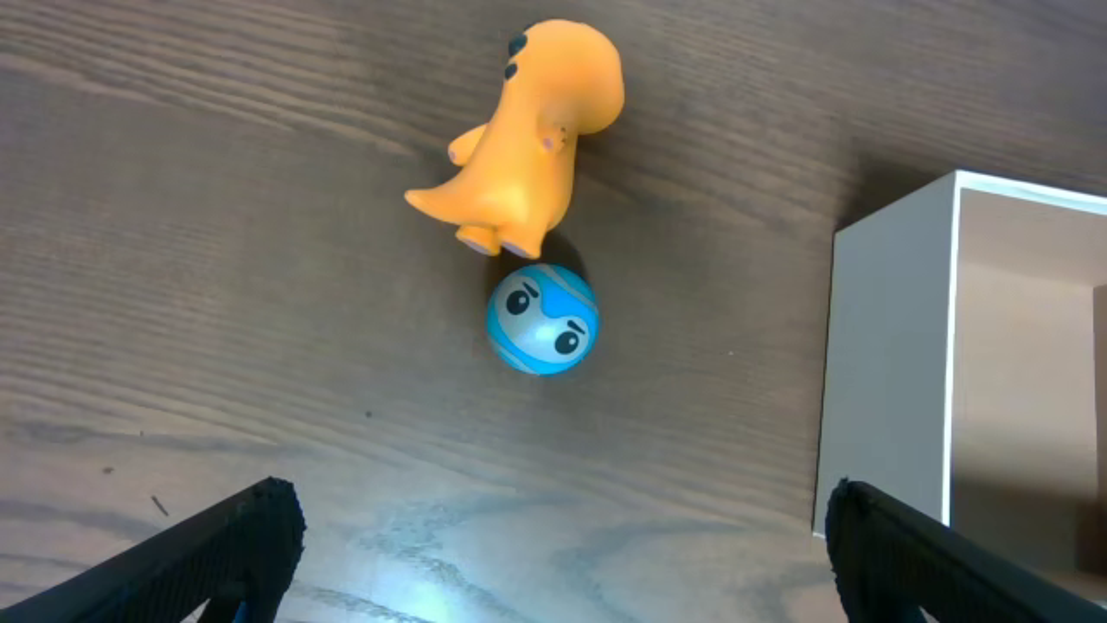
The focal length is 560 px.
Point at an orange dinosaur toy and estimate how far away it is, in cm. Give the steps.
Position in the image: (505, 198)
Endpoints: (461, 240), (603, 35)
Apparent size = √((603 - 461)² + (240 - 35)²) = 249 px
Physical size ≈ 13.5 cm
Distance from the camera = focal length × physical size / apparent size = 560 × 13.5 / 249 = 30.4 cm
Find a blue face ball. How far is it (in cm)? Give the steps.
Position in the image: (543, 314)
Endpoints: (486, 320), (599, 320)
Apparent size = 599 - 486 = 113 px
Physical size ≈ 5.6 cm
Distance from the camera = focal length × physical size / apparent size = 560 × 5.6 / 113 = 27.8 cm
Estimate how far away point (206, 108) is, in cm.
33.4
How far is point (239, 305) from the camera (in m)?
0.318
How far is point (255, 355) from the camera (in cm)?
31.4
